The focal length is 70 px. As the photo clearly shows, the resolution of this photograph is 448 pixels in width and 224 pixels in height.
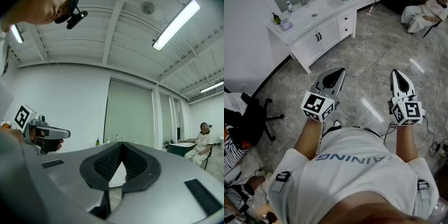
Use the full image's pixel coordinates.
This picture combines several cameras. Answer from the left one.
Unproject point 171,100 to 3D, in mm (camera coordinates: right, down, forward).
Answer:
(2599, -496, 2198)

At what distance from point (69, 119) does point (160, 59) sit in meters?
2.740

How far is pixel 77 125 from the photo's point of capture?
135.5 centimetres

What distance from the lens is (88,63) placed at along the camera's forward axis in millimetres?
1574

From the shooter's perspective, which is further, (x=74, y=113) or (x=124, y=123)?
(x=124, y=123)

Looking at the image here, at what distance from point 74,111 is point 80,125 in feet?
1.119

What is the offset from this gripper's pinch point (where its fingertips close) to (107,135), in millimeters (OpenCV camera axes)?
(-142, 525, 1483)

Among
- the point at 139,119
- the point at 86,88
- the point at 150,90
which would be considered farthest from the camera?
the point at 150,90

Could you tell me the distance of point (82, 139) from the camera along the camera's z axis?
4.315ft

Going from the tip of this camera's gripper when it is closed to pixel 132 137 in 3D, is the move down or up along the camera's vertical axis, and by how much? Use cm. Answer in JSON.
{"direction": "down", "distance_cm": 64.9}

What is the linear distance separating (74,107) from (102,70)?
129.3cm

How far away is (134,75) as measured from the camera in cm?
194.3

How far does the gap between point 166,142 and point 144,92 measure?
201.9cm

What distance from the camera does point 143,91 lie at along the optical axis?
6.913ft

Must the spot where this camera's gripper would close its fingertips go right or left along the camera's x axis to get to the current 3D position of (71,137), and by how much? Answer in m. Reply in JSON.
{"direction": "left", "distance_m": 0.870}

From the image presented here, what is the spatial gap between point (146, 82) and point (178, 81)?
1.536m

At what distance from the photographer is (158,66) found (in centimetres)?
147.8

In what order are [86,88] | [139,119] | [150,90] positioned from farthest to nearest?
[150,90] > [139,119] > [86,88]

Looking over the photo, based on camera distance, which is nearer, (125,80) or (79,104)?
(79,104)

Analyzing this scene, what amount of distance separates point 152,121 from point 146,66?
1.796 m

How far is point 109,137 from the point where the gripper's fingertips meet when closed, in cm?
159.7

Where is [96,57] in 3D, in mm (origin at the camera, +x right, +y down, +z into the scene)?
(-476, -1526, 1554)

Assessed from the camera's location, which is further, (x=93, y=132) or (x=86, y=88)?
(x=86, y=88)

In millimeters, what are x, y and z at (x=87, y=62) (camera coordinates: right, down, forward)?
(-728, -1350, 1560)

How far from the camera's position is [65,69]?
1.586 m

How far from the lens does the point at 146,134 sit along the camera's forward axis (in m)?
1.777

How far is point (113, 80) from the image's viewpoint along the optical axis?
1964 millimetres
